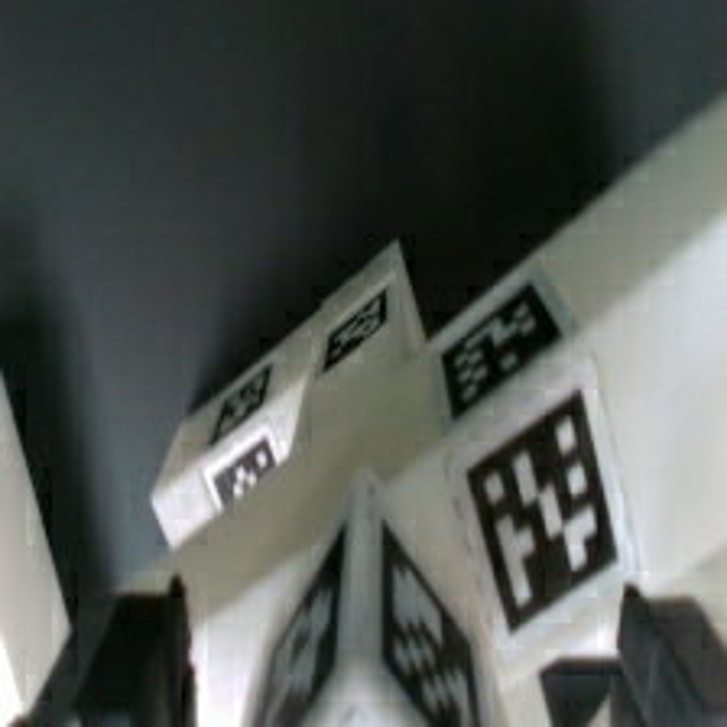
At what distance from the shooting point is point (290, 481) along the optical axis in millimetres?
105

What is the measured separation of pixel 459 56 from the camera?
0.166 m

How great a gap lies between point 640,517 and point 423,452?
3.6 centimetres

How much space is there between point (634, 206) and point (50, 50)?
0.175 meters

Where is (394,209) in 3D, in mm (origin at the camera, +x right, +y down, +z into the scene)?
(9, -29, 175)

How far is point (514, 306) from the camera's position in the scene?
0.097 meters

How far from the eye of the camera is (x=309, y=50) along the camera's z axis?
16.6cm

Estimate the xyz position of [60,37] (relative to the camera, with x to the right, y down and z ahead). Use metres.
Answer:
(-0.101, -0.059, 0.168)

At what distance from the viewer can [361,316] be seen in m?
0.149

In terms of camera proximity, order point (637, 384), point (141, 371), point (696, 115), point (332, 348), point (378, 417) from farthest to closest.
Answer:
point (141, 371) > point (696, 115) > point (332, 348) > point (378, 417) > point (637, 384)

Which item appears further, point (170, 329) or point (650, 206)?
point (170, 329)

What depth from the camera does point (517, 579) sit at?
0.282 ft

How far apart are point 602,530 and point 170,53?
0.151 meters

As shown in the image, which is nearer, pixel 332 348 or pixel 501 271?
pixel 332 348

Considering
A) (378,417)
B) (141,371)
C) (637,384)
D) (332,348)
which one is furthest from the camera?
(141,371)

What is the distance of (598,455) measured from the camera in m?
0.082

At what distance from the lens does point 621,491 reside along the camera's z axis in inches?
3.26

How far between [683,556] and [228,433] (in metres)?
0.123

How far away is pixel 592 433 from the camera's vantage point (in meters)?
0.081

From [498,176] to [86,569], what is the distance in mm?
180

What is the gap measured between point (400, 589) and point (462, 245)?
0.376 feet

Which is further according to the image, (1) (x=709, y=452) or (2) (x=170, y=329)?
(2) (x=170, y=329)

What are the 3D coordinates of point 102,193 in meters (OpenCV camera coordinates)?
(-0.092, -0.032, 0.177)
